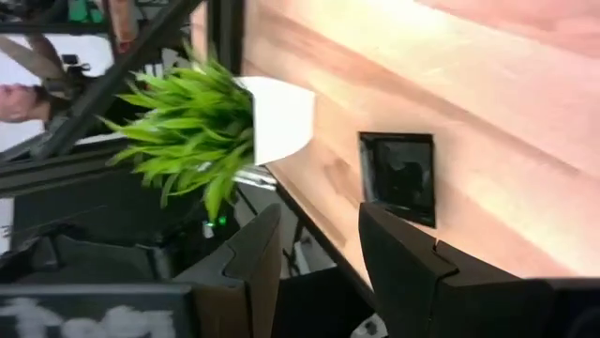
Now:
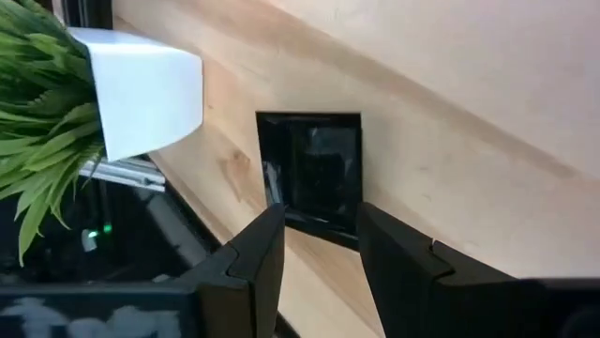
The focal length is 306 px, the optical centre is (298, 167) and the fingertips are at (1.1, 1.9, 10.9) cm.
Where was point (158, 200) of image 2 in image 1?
[269, 196]
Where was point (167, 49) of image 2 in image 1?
[294, 88]
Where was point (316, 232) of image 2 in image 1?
[400, 215]
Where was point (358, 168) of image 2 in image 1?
[431, 171]
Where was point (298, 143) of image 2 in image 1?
[387, 153]
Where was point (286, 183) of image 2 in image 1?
[378, 182]
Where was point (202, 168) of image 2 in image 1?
[308, 172]
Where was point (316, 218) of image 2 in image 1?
[401, 206]
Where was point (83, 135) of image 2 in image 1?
[247, 148]
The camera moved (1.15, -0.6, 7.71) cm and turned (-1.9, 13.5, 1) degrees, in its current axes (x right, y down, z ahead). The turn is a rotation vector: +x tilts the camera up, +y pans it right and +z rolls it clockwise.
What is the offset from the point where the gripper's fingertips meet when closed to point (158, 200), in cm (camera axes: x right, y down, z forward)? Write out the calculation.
Same point in image 1: (269, 196)
Lens distortion: small
Without the rotation = (269, 196) rotated by (1.9, -13.5, -1) degrees = (194, 188)
Parallax in x = 194 - 158 = 36 px
Pixels from centre = 194 - 298 = -104 px
Depth = (focal length * move right - pixels from centre * move ahead) / parallax = (306 * 1.15 - (-104) * 7.71) / 36 = (351.9 - (-801.84)) / 36 = 1153.74 / 36 = 32.0 cm
Right of the camera = (x - centre x) * depth / focal length = (158 - 298) * 32.0 / 306 = -14.6 cm
Down from the camera = (y - centre y) * depth / focal length = (200 - 167) * 32.0 / 306 = 3.5 cm
Offset = (right, down, depth) - fingertips = (-14.6, 3.5, 32.0) - (1.1, 1.9, 10.9) = (-15.7, 1.6, 21.1) cm
Between the fingers? no
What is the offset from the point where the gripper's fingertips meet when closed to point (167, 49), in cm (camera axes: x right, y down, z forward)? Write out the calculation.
Same point in image 1: (294, 88)
Lens distortion: small
Without the rotation = (294, 88) rotated by (1.9, -13.5, -1) degrees = (218, 75)
Parallax in x = 218 - 167 = 51 px
Pixels from centre = 218 - 298 = -80 px
Depth = (focal length * move right - pixels from centre * move ahead) / parallax = (306 * 1.15 - (-80) * 7.71) / 51 = (351.9 - (-616.8)) / 51 = 968.7 / 51 = 19.0 cm
Right of the camera = (x - centre x) * depth / focal length = (167 - 298) * 19.0 / 306 = -8.1 cm
Down from the camera = (y - centre y) * depth / focal length = (49 - 167) * 19.0 / 306 = -7.3 cm
Offset = (right, down, depth) - fingertips = (-8.1, -7.3, 19.0) - (1.1, 1.9, 10.9) = (-9.2, -9.2, 8.1) cm
Between the fingers? no
